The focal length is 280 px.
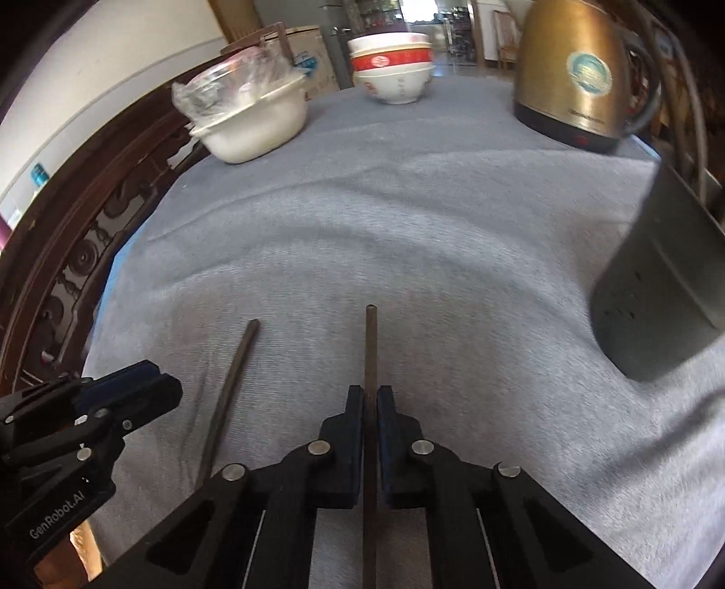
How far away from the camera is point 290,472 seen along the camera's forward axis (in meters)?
0.068

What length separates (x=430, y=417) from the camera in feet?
0.399

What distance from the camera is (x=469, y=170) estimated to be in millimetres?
201

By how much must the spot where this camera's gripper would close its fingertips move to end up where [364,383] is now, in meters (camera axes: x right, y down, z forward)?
(-0.002, -0.007, 0.000)

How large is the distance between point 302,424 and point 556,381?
13.0 cm

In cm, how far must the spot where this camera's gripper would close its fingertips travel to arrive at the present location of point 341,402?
1.6

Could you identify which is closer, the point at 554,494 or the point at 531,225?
the point at 554,494

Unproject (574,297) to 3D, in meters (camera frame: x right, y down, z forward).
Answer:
(0.121, -0.013, 0.130)

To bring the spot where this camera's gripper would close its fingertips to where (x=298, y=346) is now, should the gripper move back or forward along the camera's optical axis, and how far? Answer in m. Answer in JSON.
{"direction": "forward", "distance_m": 0.027}

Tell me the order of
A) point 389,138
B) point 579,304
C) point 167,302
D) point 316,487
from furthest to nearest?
point 389,138 > point 167,302 > point 579,304 > point 316,487

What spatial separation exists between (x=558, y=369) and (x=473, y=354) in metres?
0.047

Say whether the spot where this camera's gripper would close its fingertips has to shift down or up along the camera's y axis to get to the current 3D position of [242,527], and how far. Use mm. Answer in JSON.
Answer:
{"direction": "down", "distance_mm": 18}

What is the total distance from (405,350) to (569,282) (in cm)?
10.9

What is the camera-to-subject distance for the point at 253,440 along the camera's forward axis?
133mm

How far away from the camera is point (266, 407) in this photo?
0.142 m

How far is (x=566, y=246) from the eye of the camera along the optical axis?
0.482 feet

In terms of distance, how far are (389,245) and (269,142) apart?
27.2cm

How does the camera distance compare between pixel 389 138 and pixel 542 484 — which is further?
pixel 389 138

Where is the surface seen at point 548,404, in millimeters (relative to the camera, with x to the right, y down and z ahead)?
(87, 40, 109)

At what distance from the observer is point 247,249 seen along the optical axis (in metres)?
0.212

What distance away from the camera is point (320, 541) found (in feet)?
0.329

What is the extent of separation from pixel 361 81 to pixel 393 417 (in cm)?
42.9

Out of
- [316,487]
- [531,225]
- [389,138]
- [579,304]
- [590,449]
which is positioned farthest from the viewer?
[389,138]

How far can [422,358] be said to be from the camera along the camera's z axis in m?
0.136

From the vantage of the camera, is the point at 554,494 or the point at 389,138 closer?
the point at 554,494

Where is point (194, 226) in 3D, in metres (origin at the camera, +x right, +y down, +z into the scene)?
(-0.200, -0.109, 0.266)

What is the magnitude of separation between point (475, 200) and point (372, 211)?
0.077 metres
